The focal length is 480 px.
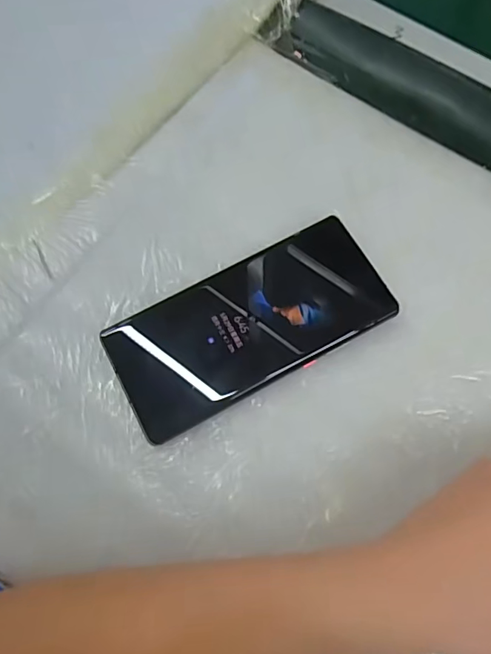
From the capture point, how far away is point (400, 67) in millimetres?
338

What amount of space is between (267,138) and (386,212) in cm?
9.5

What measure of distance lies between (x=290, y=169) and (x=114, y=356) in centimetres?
16.5

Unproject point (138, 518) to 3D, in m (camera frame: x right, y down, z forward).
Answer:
(-0.055, 0.099, 0.249)

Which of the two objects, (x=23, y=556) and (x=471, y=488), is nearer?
(x=471, y=488)

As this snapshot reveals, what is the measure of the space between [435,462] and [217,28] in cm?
33.6

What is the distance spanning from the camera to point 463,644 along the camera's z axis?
0.158m

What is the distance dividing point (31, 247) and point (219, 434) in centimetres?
16.4

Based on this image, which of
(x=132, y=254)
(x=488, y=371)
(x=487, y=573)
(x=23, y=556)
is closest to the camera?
(x=487, y=573)

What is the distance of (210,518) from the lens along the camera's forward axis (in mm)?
249

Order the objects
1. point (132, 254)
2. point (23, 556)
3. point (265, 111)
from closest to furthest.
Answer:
1. point (23, 556)
2. point (132, 254)
3. point (265, 111)

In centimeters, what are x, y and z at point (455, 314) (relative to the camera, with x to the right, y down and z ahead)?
(12.3, -0.7, 28.2)

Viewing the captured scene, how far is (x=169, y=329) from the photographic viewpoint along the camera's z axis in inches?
10.85

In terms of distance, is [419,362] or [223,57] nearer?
[419,362]

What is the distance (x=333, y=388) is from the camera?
268 mm

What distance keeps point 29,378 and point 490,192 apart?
29.9 centimetres

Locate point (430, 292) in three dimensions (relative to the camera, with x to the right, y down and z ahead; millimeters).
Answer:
(110, -20, 287)

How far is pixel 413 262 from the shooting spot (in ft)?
0.966

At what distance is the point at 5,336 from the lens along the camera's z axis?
0.281 meters

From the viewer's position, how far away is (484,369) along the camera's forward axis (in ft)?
0.896

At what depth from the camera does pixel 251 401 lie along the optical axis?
0.269 m

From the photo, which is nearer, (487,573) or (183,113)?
(487,573)

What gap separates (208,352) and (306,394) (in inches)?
2.32
